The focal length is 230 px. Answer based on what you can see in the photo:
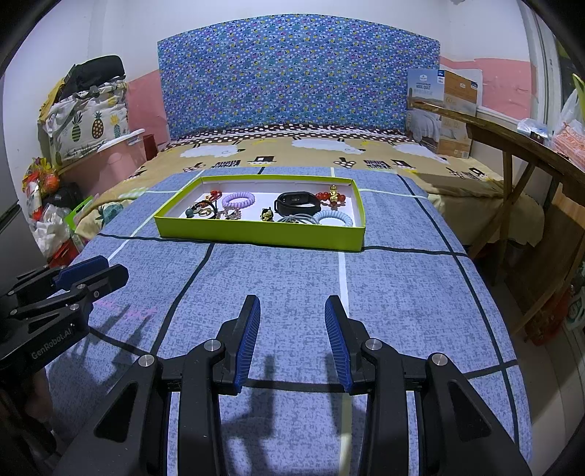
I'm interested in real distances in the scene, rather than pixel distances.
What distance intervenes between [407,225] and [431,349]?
0.194 metres

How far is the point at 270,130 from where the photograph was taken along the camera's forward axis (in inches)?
49.57

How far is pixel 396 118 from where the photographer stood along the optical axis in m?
1.250

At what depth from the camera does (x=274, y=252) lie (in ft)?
0.837

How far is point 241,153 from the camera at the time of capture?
886 millimetres

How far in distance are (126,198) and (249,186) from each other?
1.662 feet

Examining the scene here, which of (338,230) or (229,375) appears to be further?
(338,230)

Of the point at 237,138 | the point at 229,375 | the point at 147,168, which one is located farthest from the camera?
the point at 237,138

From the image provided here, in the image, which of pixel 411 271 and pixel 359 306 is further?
pixel 411 271

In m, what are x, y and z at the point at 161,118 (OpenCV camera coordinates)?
(-0.933, -0.913, 1.227)

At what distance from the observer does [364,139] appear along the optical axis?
1138mm

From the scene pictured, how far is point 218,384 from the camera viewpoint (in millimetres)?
63

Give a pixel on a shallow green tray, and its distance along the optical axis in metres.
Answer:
(256, 234), 0.259 metres

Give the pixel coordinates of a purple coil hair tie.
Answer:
(238, 200)

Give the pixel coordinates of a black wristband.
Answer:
[296, 203]

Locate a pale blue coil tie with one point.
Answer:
(335,215)

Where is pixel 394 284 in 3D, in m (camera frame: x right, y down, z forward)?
(0.106, 0.039, 0.211)

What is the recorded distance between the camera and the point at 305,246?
0.259 m

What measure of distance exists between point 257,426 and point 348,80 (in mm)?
1597

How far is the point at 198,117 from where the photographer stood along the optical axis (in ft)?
4.165

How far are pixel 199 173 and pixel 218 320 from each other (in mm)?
426

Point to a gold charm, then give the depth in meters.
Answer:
(332, 196), 0.318 meters
